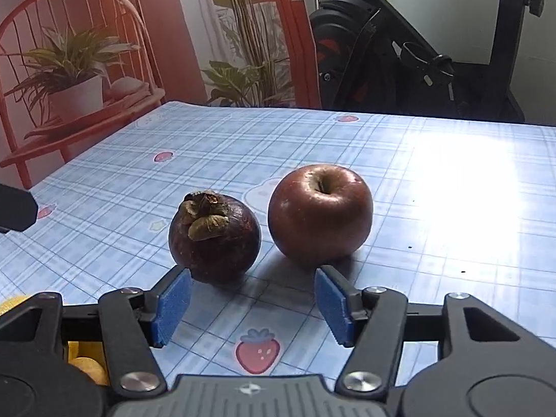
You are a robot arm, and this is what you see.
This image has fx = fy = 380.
1. For my lab report, what is the width of the apple near [322, 207], in centimetres?
6.5 cm
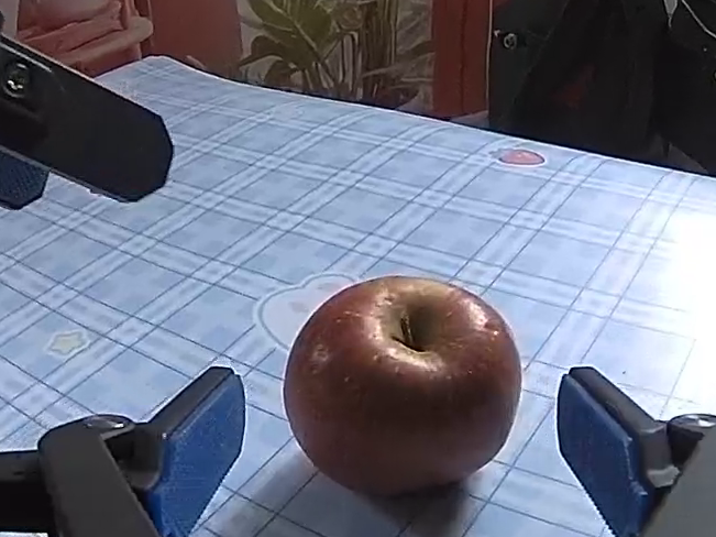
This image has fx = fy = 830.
2. For my lab report, what is the width of the red apple near [404, 375], in centimetres?
6.5 cm
